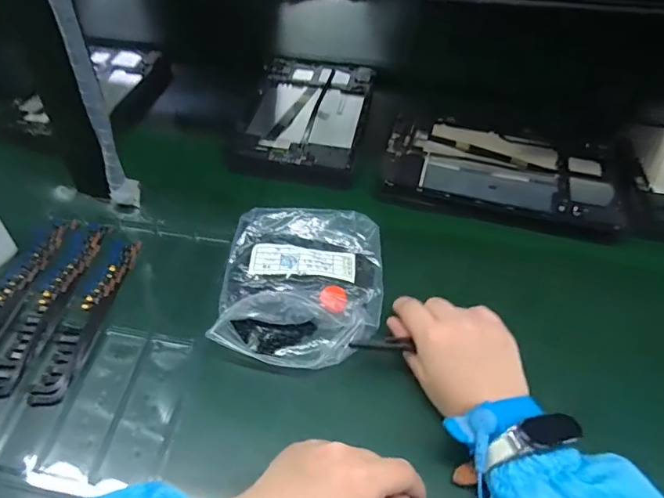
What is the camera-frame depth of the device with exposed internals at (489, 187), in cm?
52.9
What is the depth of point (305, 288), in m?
0.430
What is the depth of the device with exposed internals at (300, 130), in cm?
61.2
